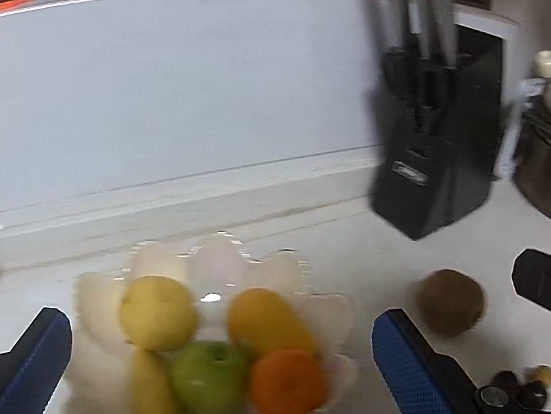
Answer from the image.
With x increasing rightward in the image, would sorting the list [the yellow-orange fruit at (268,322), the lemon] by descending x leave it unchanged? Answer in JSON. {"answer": "yes"}
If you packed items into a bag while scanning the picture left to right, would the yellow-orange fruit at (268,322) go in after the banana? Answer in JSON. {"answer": "yes"}
